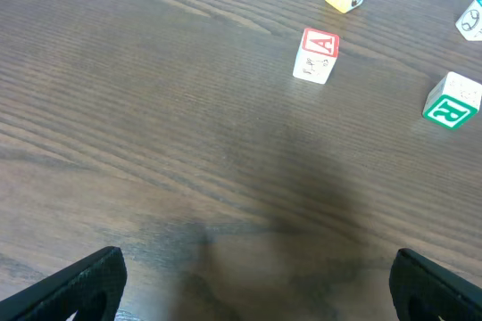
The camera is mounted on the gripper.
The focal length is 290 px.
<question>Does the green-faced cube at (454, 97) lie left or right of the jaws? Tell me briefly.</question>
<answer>Going by the photo, right.</answer>
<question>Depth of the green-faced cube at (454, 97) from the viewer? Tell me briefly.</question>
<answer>226 mm from the camera.</answer>
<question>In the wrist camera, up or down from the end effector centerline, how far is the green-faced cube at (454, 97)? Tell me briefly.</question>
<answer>Looks like 18 mm up.</answer>
